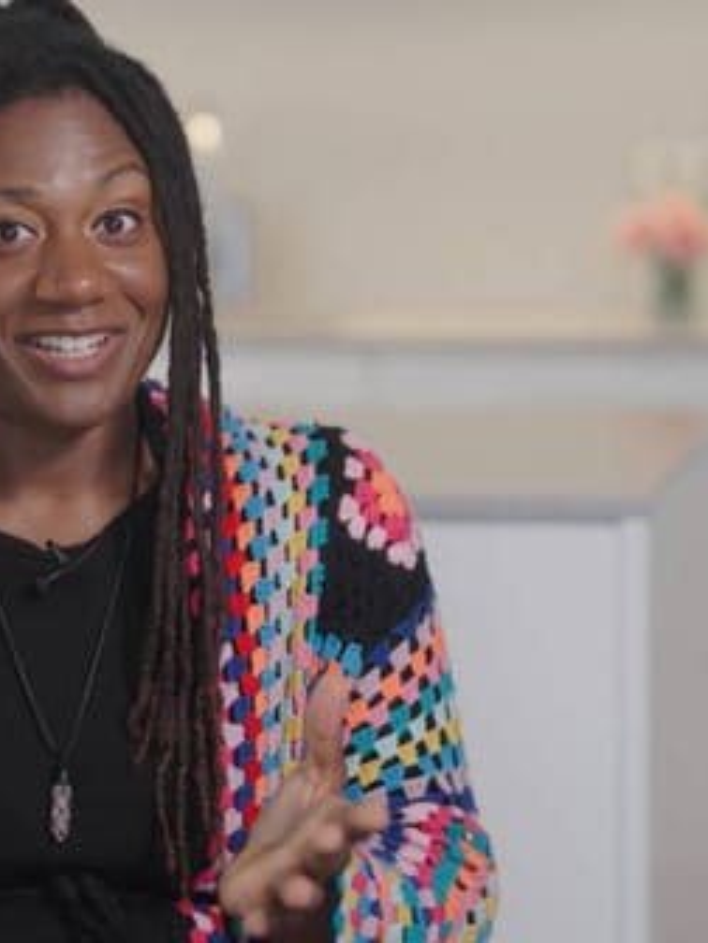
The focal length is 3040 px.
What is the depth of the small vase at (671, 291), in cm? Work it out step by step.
Opposite edges: (673, 259), (673, 326)
Real size ≈ 11.6 cm
Apparent size = 326 − 259 = 67 px
Distance from the camera = focal length × real size ÷ apparent size = 3040 × 11.6 ÷ 67 = 526.3 cm
